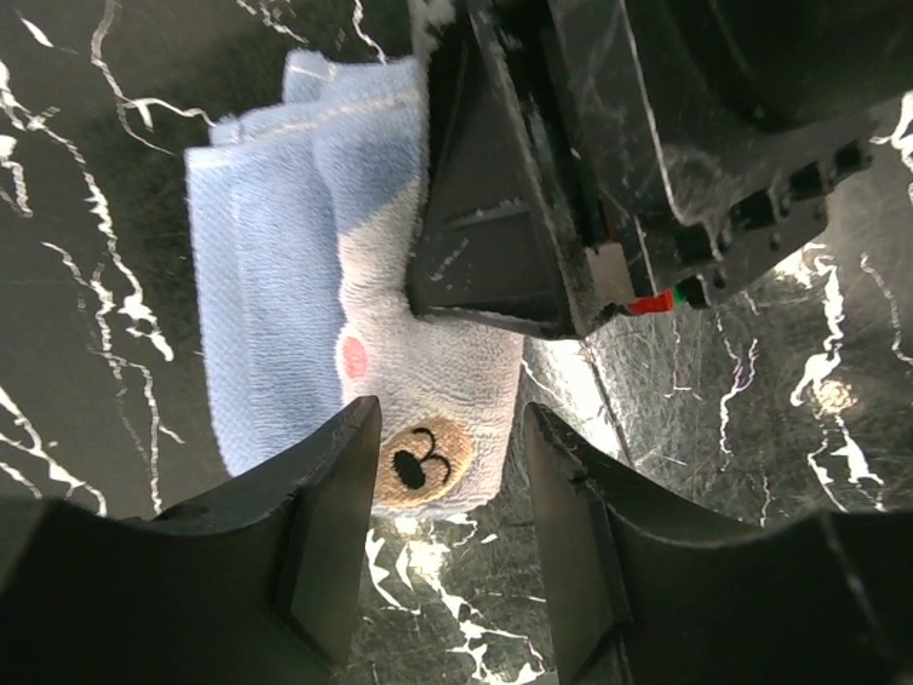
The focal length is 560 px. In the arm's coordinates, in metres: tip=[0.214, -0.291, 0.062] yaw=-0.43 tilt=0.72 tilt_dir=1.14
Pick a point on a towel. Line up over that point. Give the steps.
Towel: pixel (305, 189)
Going straight down, the gripper lands at: (451, 408)
Gap right in the image ≈ -0.046 m
Gap up in the image ≈ 0.065 m
Image right, in the arm's axes = (cos(yaw), sin(yaw)) = (cos(-0.43), sin(-0.43)) = (0.909, -0.417)
Image up, in the arm's axes = (-sin(yaw), cos(yaw)) = (0.417, 0.909)
Move = gap right × image right + gap up × image up = -0.046 × (0.909, -0.417) + 0.065 × (0.417, 0.909) = (-0.015, 0.078) m
Goal = tip + move = (0.214, -0.291) + (-0.015, 0.078) = (0.199, -0.213) m
Distance to move = √((-0.015)² + 0.078²) = 0.079 m
Lined up before moving (within 0.02 m)? 0.079 ≥ 0.02, so no
